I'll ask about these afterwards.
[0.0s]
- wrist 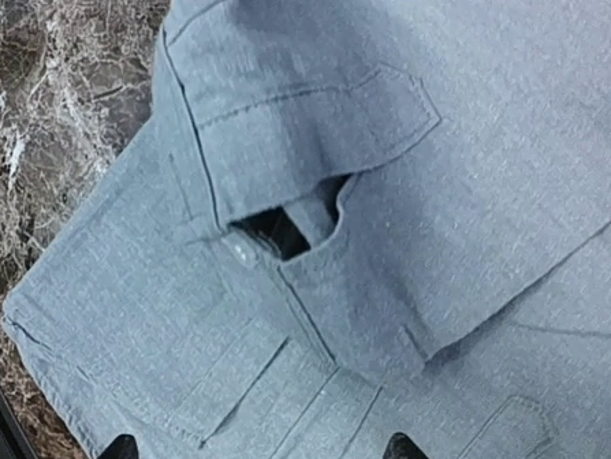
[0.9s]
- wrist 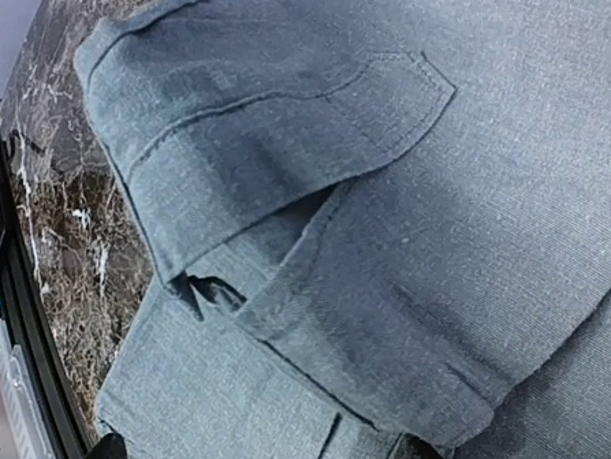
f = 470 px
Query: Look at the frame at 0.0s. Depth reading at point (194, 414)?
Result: 0.164 m
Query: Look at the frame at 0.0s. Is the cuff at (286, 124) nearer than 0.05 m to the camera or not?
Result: No
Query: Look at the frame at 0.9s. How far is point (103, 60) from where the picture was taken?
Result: 0.097 m
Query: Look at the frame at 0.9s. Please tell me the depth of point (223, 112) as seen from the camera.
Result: 0.101 m
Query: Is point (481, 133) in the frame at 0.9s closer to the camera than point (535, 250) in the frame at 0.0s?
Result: Yes
